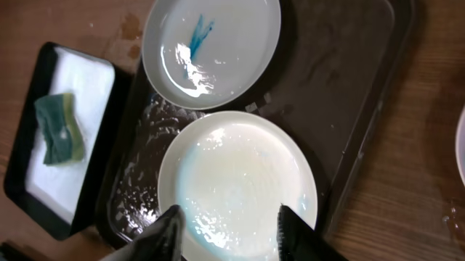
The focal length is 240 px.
**To get the green sponge to the plate near (236, 171), which way does it have to go in the frame: down or up?**
down

**The green sponge is fixed in place; which horizontal direction should the plate near (236, 171) be shifted to reach it?**
left

